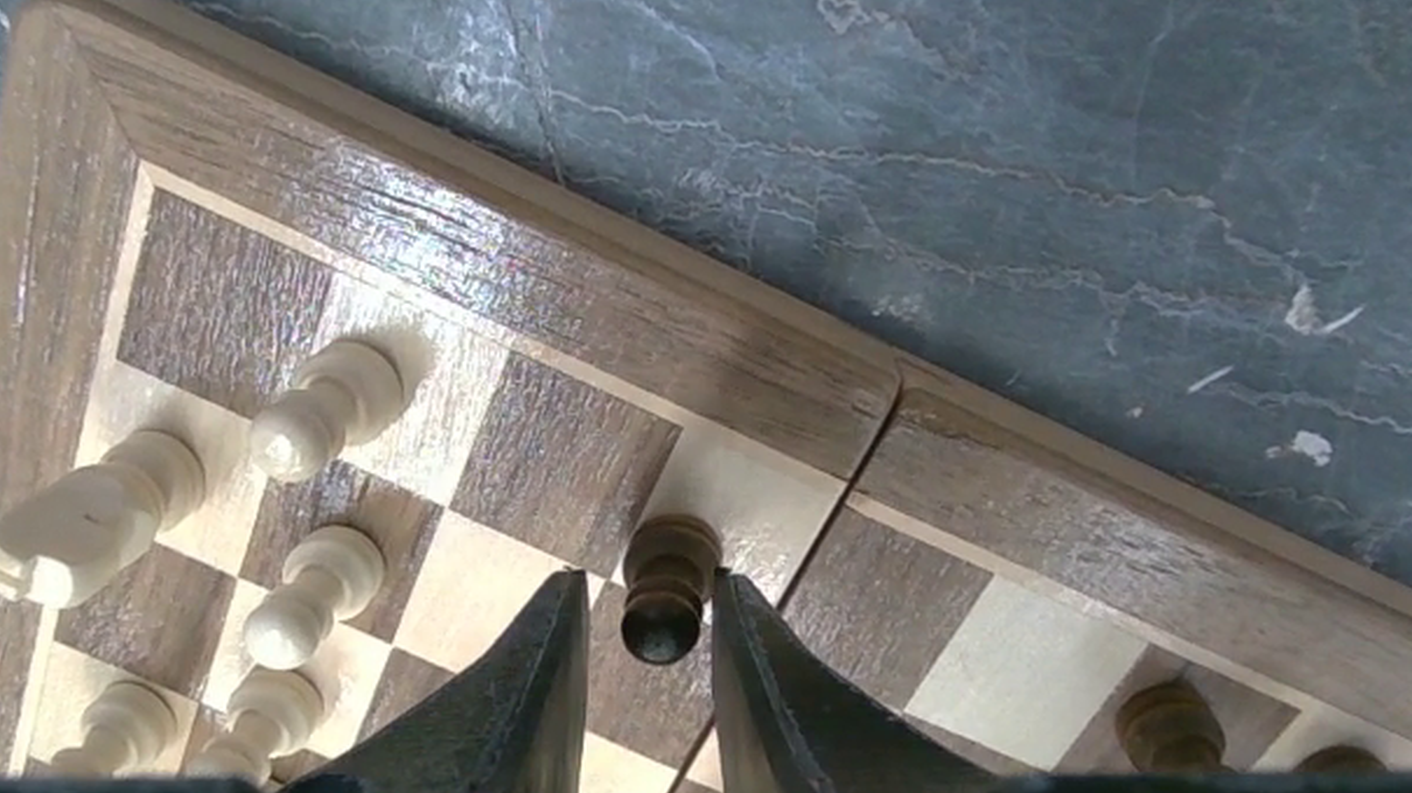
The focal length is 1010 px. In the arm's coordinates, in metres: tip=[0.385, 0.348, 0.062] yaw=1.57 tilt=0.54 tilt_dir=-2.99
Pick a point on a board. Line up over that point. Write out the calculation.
Board: at (234, 218)
Going straight down, the gripper lands at: (647, 591)
Offset right in the picture ≈ -0.065 m
Offset up in the picture ≈ 0.053 m
Picture right, in the arm's axes = (cos(yaw), sin(yaw)) = (cos(1.57), sin(1.57)) = (0.001, 1.000)
Picture up, in the arm's axes = (-sin(yaw), cos(yaw)) = (-1.000, 0.001)
Move = offset right × picture right + offset up × picture up = -0.065 × (0.001, 1.000) + 0.053 × (-1.000, 0.001) = (-0.053, -0.065) m
New position = tip + move = (0.385, 0.348) + (-0.053, -0.065) = (0.332, 0.283) m
Length of the move = √((-0.053)² + (-0.065)²) = 0.084 m
Already lined up (within 0.02 m)? 0.084 ≥ 0.02, so no
